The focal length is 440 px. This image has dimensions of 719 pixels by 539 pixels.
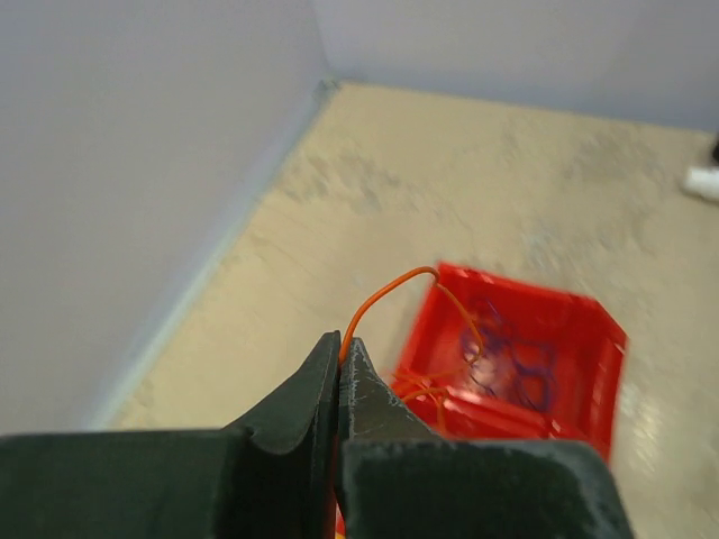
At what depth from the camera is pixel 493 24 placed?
1.855ft

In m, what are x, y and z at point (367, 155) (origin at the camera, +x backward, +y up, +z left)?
(-0.612, 0.164, -0.002)

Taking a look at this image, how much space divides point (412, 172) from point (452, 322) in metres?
0.227

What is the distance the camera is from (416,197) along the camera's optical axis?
0.559 meters

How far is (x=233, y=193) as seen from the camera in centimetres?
59.6

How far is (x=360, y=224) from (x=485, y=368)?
234 mm

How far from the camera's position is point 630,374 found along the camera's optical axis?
405 millimetres

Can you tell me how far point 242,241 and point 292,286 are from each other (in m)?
0.106

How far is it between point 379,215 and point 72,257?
1.096 ft

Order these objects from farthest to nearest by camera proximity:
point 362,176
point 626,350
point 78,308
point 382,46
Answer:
point 382,46 → point 362,176 → point 78,308 → point 626,350

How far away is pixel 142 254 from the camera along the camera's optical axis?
490 millimetres

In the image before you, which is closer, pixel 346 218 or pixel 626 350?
pixel 626 350

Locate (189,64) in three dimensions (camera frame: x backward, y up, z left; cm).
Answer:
(-48.4, 23.3, 19.8)

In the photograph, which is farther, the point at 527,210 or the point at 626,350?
the point at 527,210

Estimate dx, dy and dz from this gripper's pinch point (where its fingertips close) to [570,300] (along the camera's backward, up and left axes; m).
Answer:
(-0.223, 0.001, -0.181)

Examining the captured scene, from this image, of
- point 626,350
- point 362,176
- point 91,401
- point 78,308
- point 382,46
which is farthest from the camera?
point 382,46

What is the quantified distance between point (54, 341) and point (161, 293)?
12.5 cm

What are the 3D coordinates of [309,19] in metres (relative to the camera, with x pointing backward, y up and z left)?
(-0.654, 0.382, 0.086)

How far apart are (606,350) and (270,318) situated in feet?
1.120

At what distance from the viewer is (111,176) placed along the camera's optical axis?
435 millimetres

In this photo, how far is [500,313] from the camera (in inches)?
16.70

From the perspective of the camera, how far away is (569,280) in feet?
1.525

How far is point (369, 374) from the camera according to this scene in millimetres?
107

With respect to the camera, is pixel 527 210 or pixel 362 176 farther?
pixel 362 176

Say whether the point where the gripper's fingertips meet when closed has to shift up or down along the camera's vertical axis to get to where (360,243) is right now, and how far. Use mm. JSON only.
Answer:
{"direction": "up", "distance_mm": 61}

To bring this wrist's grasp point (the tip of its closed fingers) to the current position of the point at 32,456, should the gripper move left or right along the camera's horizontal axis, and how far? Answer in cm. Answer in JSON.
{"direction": "left", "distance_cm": 1.7}

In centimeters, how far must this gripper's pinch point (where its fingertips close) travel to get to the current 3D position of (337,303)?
34.8
